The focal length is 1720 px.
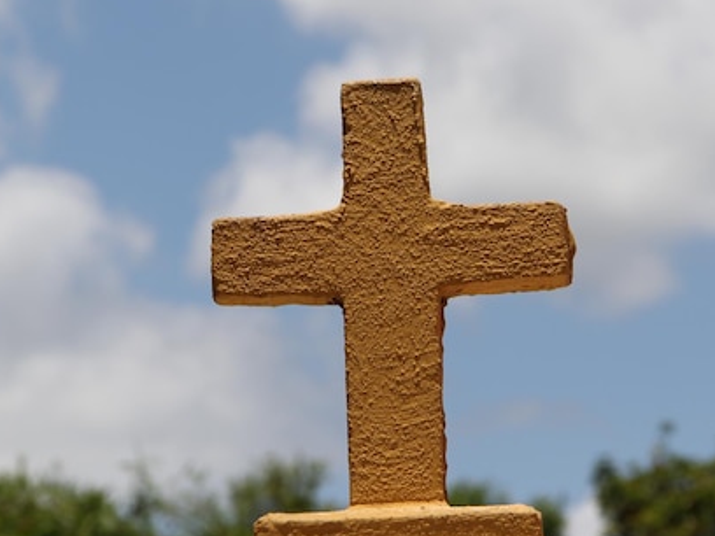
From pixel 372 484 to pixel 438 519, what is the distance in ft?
1.00

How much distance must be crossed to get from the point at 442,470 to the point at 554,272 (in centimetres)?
67

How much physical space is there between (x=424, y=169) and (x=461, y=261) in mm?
327

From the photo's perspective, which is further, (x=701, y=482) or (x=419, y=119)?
(x=701, y=482)

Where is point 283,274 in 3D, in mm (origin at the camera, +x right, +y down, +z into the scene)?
(-223, 18, 5164)

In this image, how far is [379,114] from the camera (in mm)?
5281

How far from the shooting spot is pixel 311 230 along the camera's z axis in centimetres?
517

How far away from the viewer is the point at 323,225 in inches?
204

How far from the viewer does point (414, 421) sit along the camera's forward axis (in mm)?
5040

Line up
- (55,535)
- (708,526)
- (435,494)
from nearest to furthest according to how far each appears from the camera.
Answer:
(435,494) → (55,535) → (708,526)

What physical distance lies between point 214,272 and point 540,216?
1002 mm

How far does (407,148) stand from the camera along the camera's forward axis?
5.23m

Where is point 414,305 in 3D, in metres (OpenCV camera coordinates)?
(0.17, 0.11, 5.08)

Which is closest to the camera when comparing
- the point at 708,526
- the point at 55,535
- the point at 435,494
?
the point at 435,494

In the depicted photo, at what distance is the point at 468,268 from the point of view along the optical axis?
16.7 feet

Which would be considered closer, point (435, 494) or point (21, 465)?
point (435, 494)

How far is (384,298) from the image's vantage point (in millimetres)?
5098

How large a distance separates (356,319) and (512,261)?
0.49 metres

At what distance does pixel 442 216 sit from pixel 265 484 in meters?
15.8

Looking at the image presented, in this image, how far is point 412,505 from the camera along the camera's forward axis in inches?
196

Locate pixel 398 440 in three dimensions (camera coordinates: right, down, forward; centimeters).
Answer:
(12, 50, 503)

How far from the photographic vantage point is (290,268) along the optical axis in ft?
16.9

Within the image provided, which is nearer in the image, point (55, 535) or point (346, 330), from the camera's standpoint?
point (346, 330)
